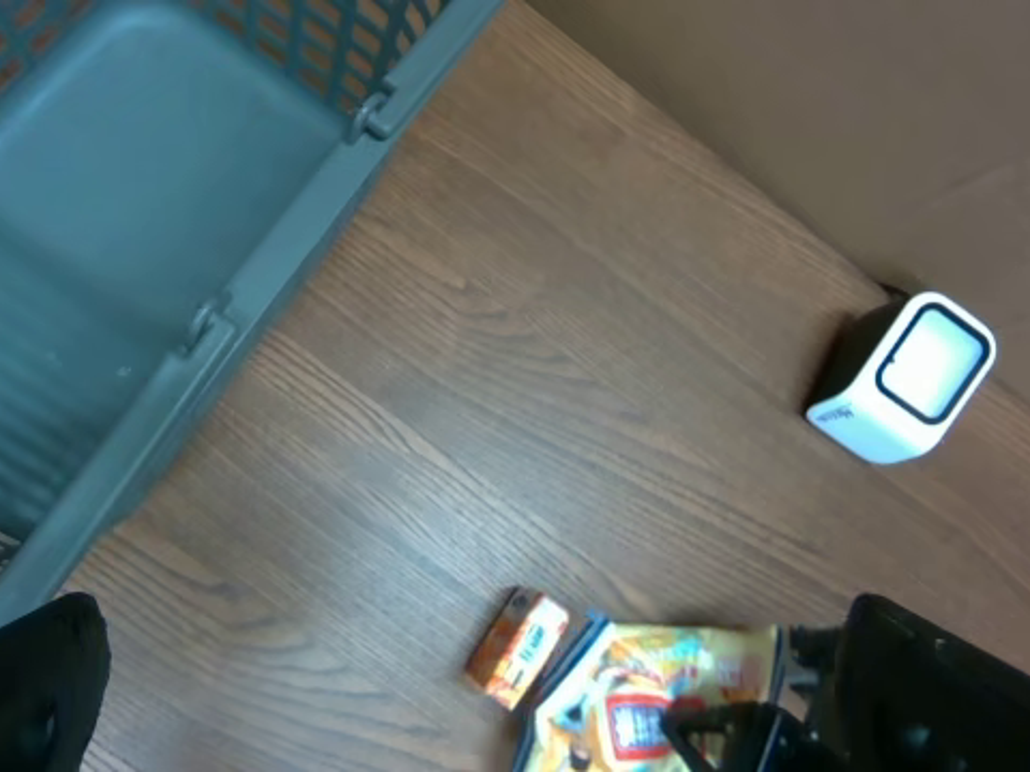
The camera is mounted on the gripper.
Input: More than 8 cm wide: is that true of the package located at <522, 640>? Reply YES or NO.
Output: NO
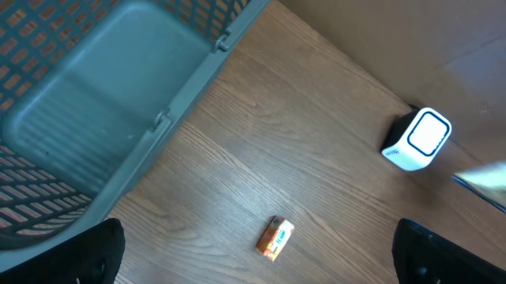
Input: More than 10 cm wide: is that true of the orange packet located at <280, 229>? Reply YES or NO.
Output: NO
